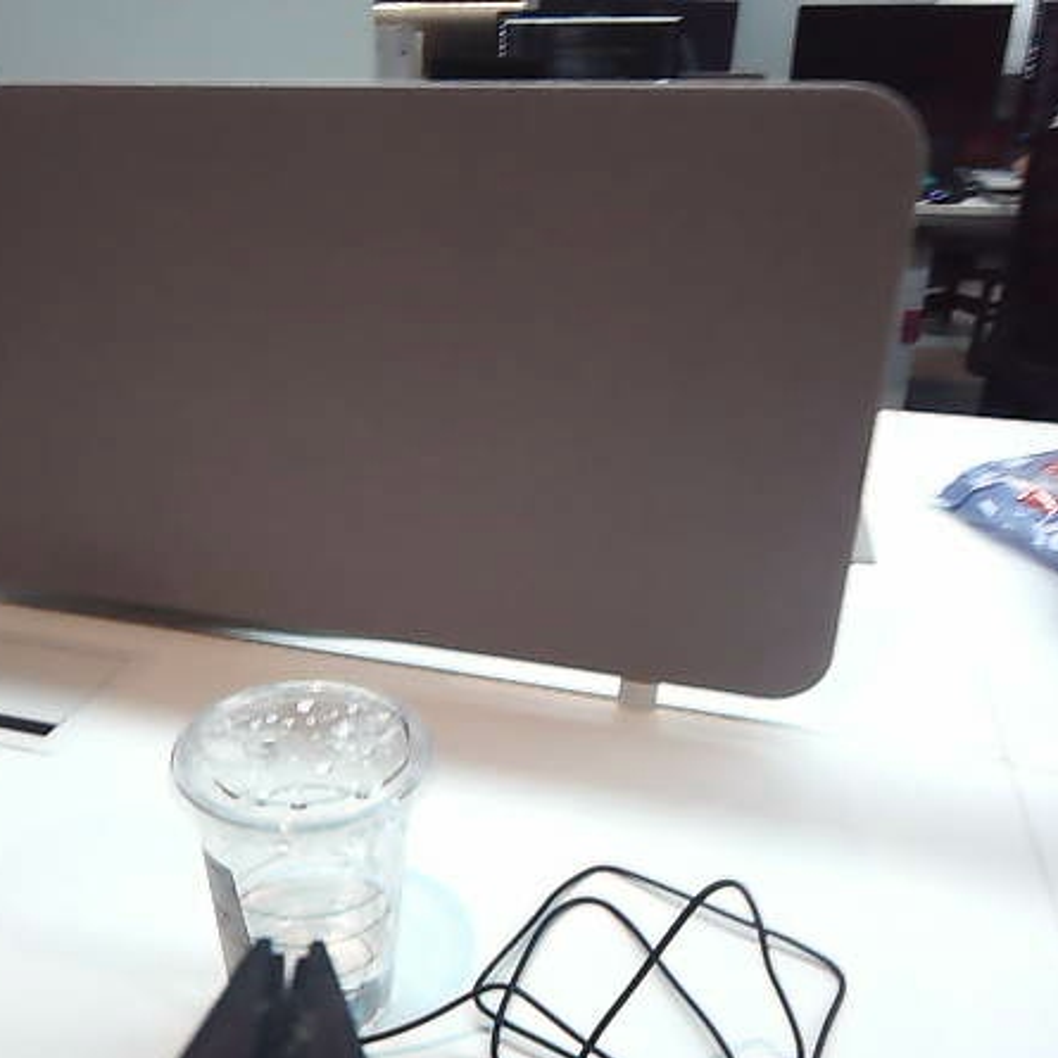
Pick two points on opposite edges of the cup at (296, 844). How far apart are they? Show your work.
Physical size ≈ 7.6 cm
Opposite edges: (201, 829), (403, 862)
Apparent size = √((403 - 201)² + (862 - 829)²) = 205 px
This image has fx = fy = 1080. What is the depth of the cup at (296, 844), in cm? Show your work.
Depth = focal length · physical size / apparent size = 1080 · 7.6 / 205 = 40.0 cm
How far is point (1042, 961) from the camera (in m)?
0.464
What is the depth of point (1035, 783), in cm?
58.1
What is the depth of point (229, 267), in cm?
60.2
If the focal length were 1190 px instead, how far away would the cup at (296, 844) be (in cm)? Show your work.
Depth = focal length · physical size / apparent size = 1190 · 7.6 / 205 = 44.1 cm
